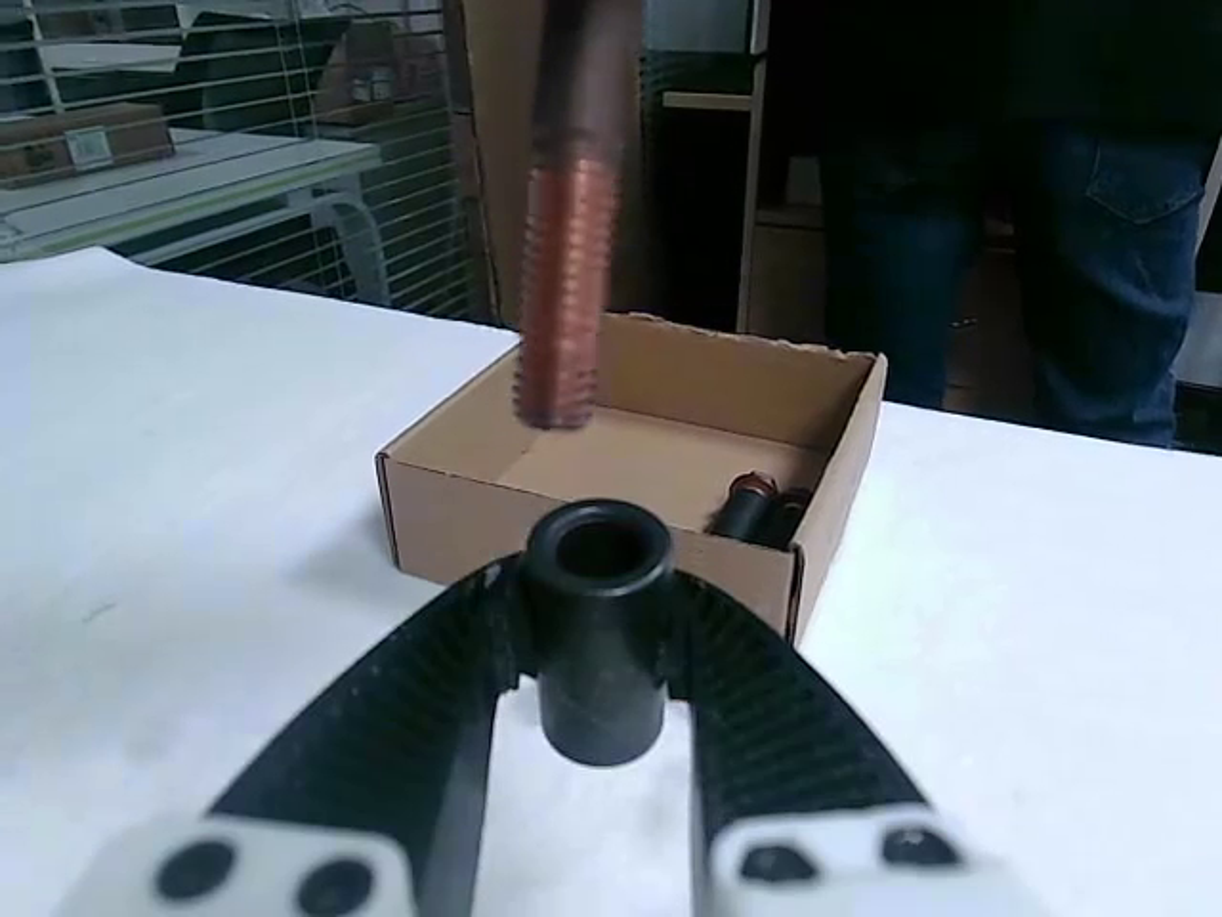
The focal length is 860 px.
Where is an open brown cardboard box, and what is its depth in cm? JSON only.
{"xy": [461, 512], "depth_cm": 30.3}
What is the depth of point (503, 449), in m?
0.38
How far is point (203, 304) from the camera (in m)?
0.56
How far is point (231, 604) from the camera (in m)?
0.30
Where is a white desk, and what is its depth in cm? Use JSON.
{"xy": [174, 423], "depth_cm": 41.9}
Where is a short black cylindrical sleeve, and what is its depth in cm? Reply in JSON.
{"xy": [602, 660], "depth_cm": 12.1}
